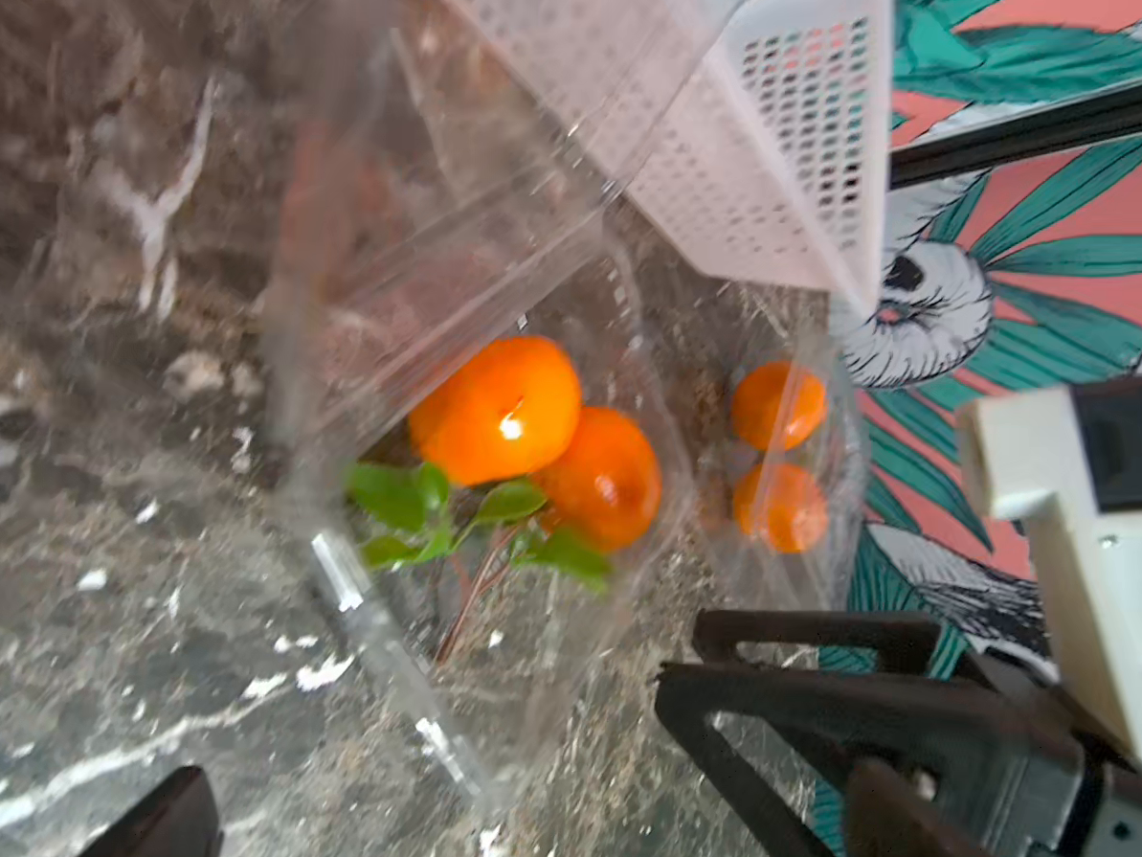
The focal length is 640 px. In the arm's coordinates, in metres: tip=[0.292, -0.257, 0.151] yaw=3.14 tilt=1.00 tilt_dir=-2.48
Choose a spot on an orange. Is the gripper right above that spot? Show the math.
Orange: at (492, 427)
Going straight down, the gripper lands at: (150, 652)
Offset right in the image ≈ 0.083 m
Offset up in the image ≈ 0.061 m
Image right, in the arm's axes = (cos(yaw), sin(yaw)) = (cos(3.14), sin(3.14)) = (-1.000, 0.002)
Image up, in the arm's axes = (-sin(yaw), cos(yaw)) = (-0.002, -1.000)
Move = offset right × image right + offset up × image up = 0.083 × (-1.000, 0.002) + 0.061 × (-0.002, -1.000) = (-0.083, -0.061) m
Goal = tip + move = (0.292, -0.257) + (-0.083, -0.061) = (0.209, -0.318) m
Length of the move = √((-0.083)² + (-0.061)²) = 0.103 m
Lined up (within 0.02 m)? 0.103 ≥ 0.02, so no
